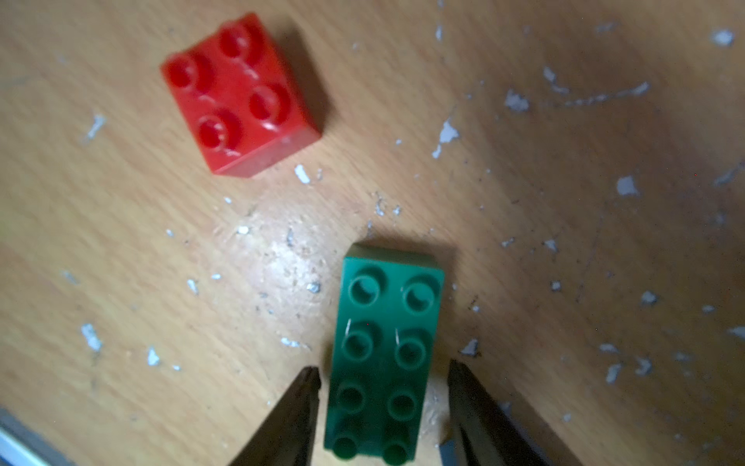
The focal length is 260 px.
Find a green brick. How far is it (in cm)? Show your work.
Position in the image: (382, 323)
Endpoints: (333, 349), (431, 363)
Size in pixels = √((431 − 333)² + (363 − 349)²) = 99 px
Real size ≈ 3.1 cm
Depth = focal length × real size ÷ size in pixels = 260 × 3.1 ÷ 99 = 8.1 cm
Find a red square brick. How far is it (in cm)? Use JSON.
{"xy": [237, 94], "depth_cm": 7.4}
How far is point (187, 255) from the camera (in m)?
0.101
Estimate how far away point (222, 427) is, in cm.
11.0
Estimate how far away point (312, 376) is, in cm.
8.8
